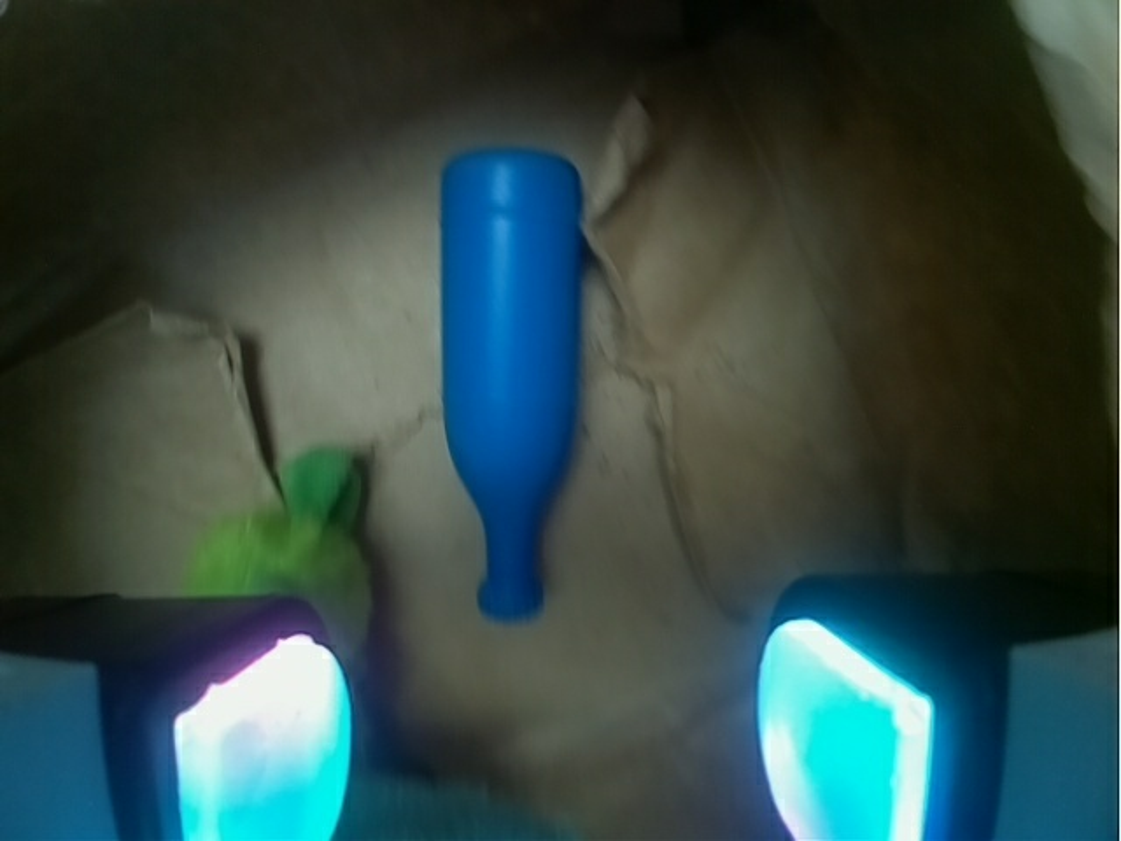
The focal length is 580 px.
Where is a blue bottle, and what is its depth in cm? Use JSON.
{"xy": [512, 351], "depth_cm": 13.3}
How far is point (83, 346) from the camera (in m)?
0.154
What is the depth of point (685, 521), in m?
0.158
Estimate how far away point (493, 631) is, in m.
0.159
